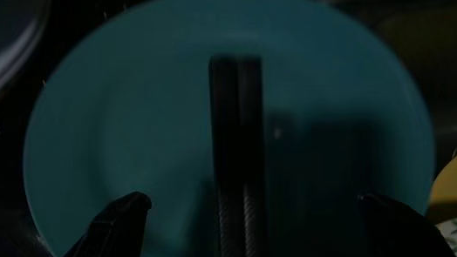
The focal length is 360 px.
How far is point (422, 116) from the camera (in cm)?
18.6
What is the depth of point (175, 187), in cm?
18.5
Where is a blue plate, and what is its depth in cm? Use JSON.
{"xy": [158, 115], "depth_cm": 20.8}
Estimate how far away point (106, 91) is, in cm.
21.2
